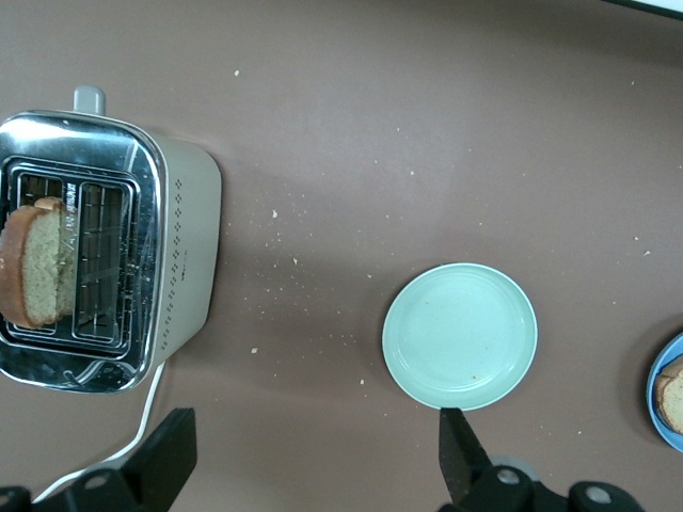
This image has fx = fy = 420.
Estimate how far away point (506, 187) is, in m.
0.521
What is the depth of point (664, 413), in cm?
54.2
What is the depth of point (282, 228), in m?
0.533
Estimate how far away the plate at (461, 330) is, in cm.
54.5
